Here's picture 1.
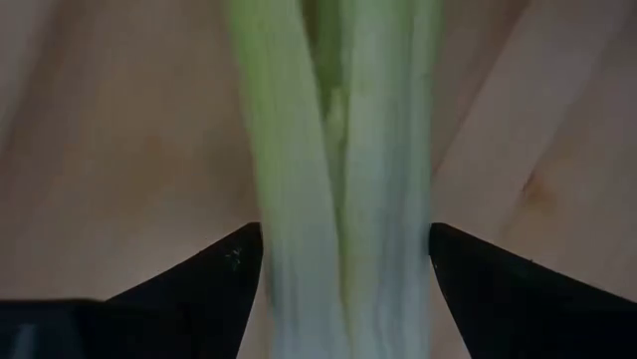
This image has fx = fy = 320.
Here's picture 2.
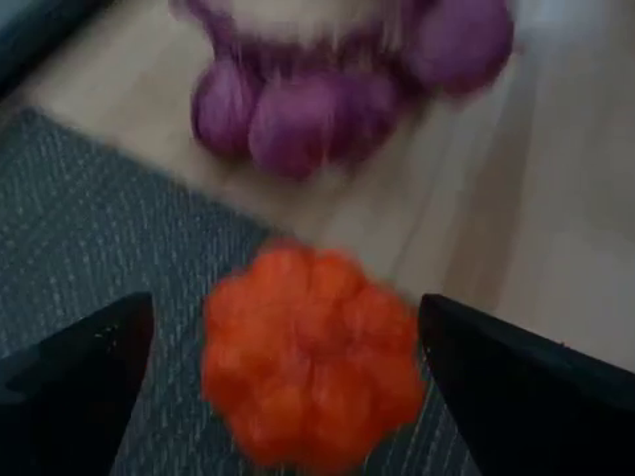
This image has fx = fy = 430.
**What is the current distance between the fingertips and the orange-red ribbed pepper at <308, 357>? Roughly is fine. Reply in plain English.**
Around 1 inch to the orange-red ribbed pepper at <308, 357>.

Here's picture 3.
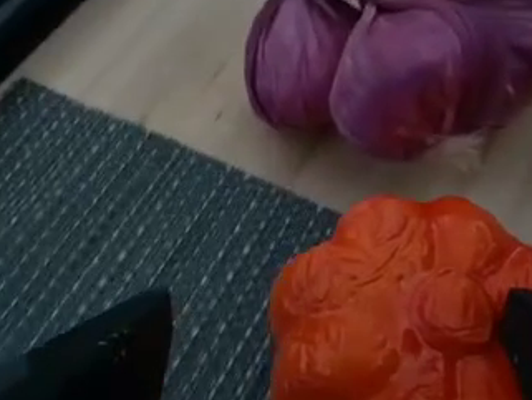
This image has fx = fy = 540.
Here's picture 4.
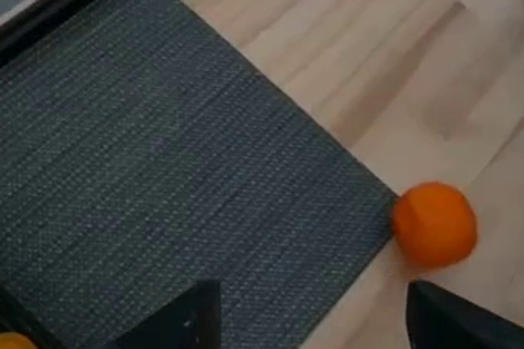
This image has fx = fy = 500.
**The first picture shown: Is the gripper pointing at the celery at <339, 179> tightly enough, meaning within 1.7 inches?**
Yes.

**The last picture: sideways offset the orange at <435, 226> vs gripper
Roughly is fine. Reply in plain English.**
Best guess: 5 inches to the right.

